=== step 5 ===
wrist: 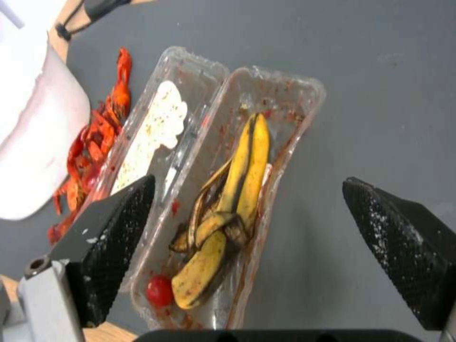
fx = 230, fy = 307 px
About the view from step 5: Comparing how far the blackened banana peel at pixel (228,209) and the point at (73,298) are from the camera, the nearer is the point at (73,298).
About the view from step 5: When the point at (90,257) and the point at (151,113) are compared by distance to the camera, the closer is the point at (90,257).
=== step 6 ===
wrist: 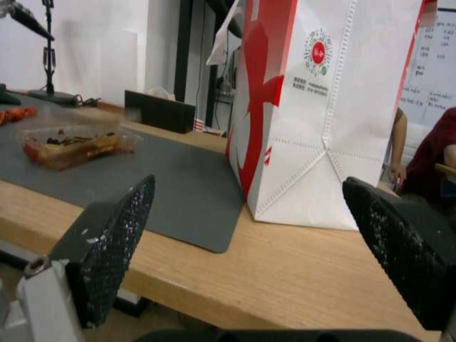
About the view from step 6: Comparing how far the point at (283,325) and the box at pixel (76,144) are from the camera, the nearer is the point at (283,325).
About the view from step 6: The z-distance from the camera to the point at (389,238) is 0.087 m.
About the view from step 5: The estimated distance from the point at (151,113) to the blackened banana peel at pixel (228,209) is 0.128 m.
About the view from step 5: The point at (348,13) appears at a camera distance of 0.252 m.
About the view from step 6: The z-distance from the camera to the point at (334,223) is 0.362 m.
